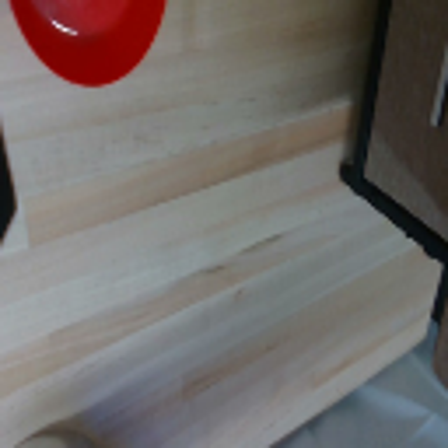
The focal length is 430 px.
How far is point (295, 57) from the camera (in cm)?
45.4
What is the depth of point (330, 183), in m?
0.545
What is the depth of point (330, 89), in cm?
49.3
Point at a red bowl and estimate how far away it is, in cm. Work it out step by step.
Location: (89, 33)
Edges: (29, 43), (148, 43)
Size in the image = 148 - 29 = 119 px
True size ≈ 8.3 cm
Distance from the camera = focal length · true size / size in the image = 430 · 8.3 / 119 = 30.0 cm
